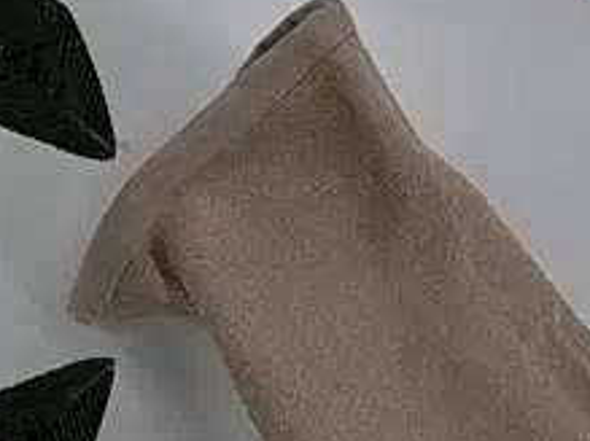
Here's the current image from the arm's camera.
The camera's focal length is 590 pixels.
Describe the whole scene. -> A piece of tan or brownish fabric with a hemmed edge stretches from the top of the view to the lower right, against a plain pale grey surface. Part of the fabric is folded near its hemmed end. Two dark, pointed gripper fingers come in from the left edge, one above the other.
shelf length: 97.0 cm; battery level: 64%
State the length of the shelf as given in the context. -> 97.0 cm
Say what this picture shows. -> It shows a hemmed piece of tan cloth on a pale surface, with two dark gripper fingers at the left.
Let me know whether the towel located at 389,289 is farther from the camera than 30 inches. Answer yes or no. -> No.
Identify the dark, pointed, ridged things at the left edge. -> They appear to be the fingers of the gripper.
